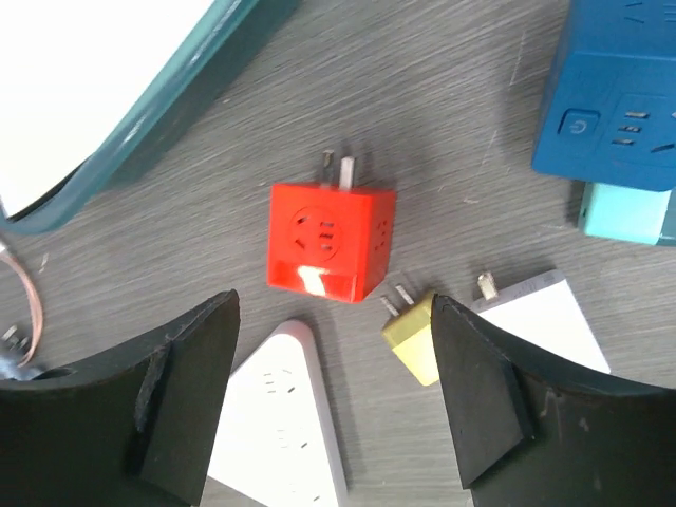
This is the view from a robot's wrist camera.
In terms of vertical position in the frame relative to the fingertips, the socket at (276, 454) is further down.
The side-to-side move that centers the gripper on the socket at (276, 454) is 4.2cm left.
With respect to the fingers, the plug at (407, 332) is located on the right.
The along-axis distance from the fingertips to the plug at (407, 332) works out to 4.4cm.
